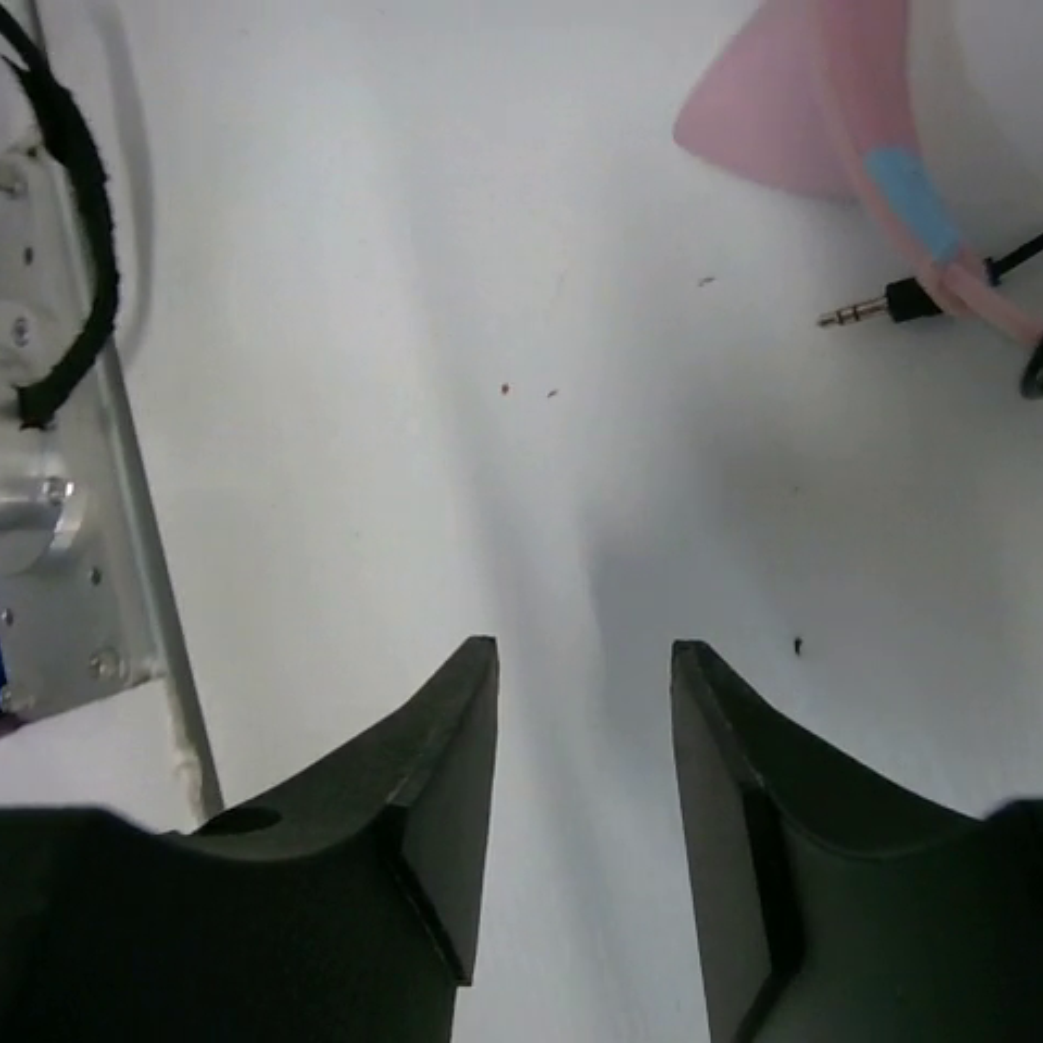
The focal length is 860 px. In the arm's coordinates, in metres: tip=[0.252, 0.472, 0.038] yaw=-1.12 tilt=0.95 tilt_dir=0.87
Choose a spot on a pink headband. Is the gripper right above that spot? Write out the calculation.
Pink headband: pixel (805, 107)
Where the gripper would land: (699, 622)
Offset right in the image ≈ 0.025 m
Offset up in the image ≈ 0.110 m
Image right, in the arm's axes = (cos(yaw), sin(yaw)) = (cos(-1.12), sin(-1.12)) = (0.436, -0.900)
Image up, in the arm's axes = (-sin(yaw), cos(yaw)) = (0.900, 0.436)
Move = offset right × image right + offset up × image up = 0.025 × (0.436, -0.900) + 0.110 × (0.900, 0.436) = (0.110, 0.025) m
Target = tip + move = (0.252, 0.472) + (0.110, 0.025) = (0.362, 0.497) m
Distance to move = √(0.110² + 0.025²) = 0.113 m
Lined up (within 0.02 m)? 0.113 ≥ 0.02, so no
